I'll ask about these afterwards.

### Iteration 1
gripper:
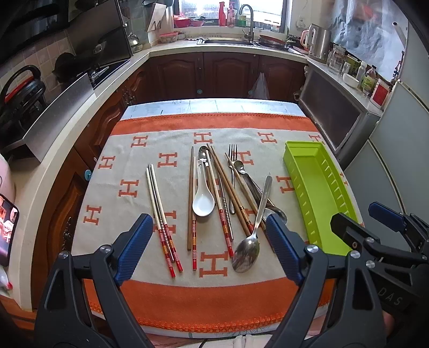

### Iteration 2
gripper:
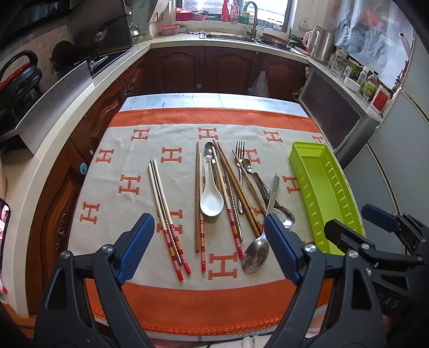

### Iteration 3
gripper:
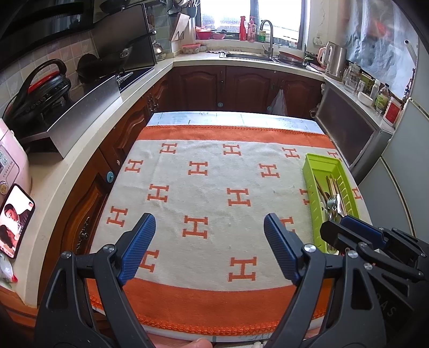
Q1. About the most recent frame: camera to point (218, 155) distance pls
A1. 429 mm.

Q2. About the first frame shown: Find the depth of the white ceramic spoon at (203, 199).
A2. 311 mm.

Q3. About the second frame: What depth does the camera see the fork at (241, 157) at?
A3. 364 mm.

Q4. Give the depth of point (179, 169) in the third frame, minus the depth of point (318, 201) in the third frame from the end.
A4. 95 mm.

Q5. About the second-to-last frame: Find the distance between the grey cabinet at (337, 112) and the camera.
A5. 664 mm.

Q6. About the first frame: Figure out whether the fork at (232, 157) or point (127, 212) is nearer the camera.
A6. Point (127, 212).

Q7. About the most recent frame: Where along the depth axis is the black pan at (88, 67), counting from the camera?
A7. 487 mm.

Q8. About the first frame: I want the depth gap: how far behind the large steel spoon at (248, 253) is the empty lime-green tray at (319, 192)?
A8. 79 mm.

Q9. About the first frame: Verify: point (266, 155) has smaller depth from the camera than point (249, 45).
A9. Yes.

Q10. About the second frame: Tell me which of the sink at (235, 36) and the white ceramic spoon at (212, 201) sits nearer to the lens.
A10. The white ceramic spoon.

